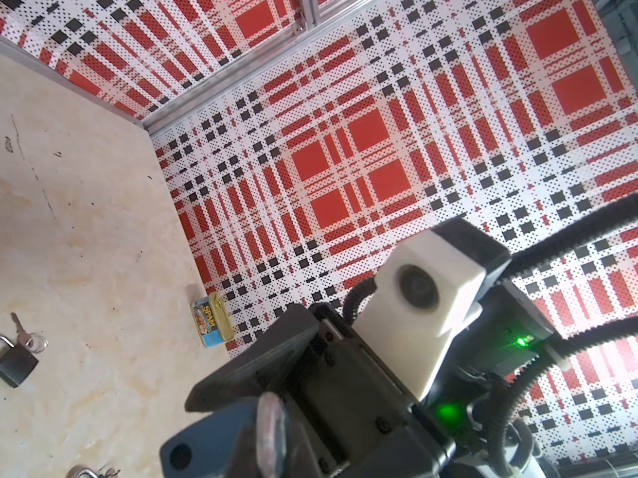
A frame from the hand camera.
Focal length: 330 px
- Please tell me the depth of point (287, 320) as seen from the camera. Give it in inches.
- Around 6.8 inches.
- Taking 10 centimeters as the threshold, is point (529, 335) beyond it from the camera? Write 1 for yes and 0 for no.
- 1
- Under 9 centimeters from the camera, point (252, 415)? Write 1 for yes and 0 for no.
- 0
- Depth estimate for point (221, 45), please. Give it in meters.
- Around 0.703 meters.
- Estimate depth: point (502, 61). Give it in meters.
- Around 0.742 meters.
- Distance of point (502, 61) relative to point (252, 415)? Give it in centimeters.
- Around 82.6 centimeters.
